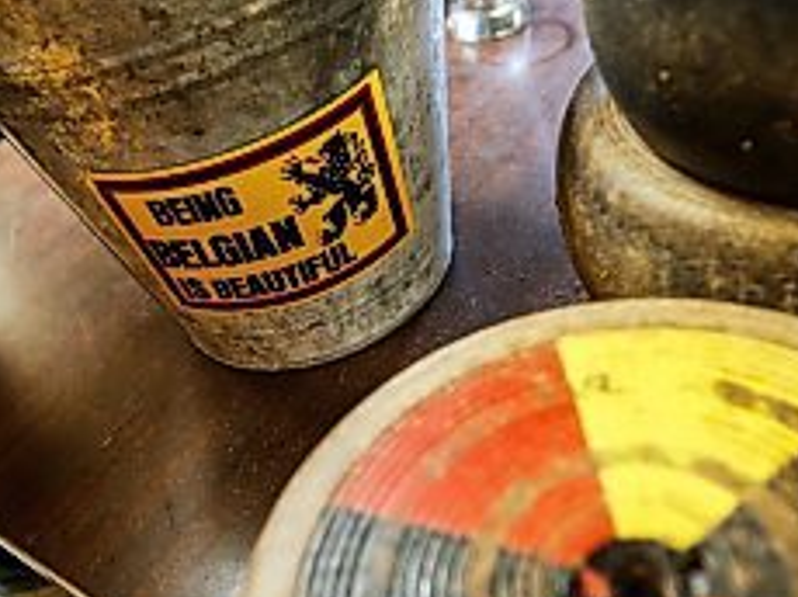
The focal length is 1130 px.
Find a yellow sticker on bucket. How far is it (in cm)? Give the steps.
Position in the image: (272, 209)
Edge pixels: (140, 251), (400, 168)
Span in the image = √((400 − 140)² + (251 − 168)²) = 273 px
Real span ≈ 11.8 cm
Depth = focal length × real span ÷ span in the image = 1130 × 11.8 ÷ 273 = 48.8 cm
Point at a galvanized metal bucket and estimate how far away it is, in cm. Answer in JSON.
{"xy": [220, 78], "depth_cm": 44.9}
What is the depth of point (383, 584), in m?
0.324
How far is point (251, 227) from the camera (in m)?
0.481
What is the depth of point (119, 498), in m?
0.522
